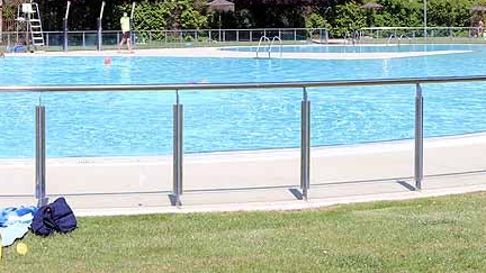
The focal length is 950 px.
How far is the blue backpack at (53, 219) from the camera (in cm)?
683.2
